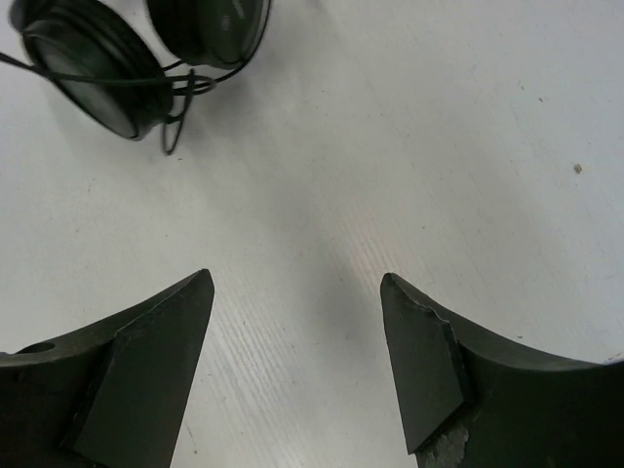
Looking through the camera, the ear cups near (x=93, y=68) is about 7in away.
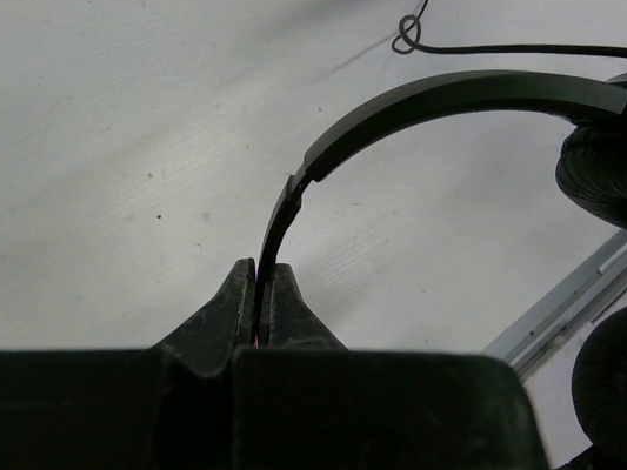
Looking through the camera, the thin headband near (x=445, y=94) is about 4in away.
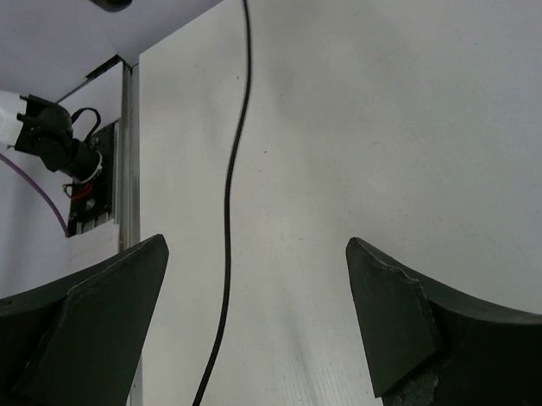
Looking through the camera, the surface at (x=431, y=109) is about 15in away.
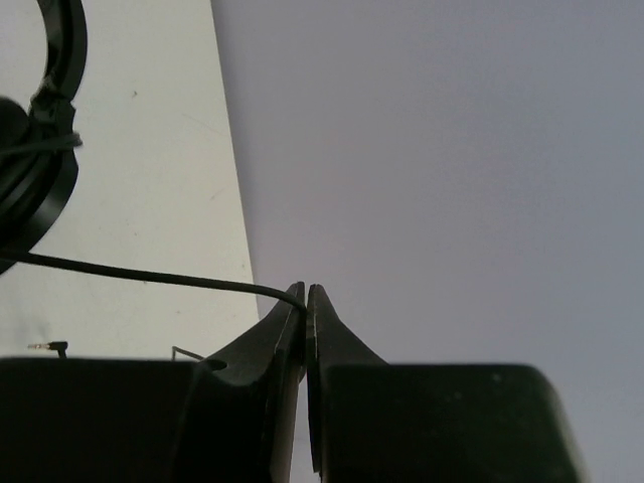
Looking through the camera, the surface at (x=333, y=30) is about 20in away.
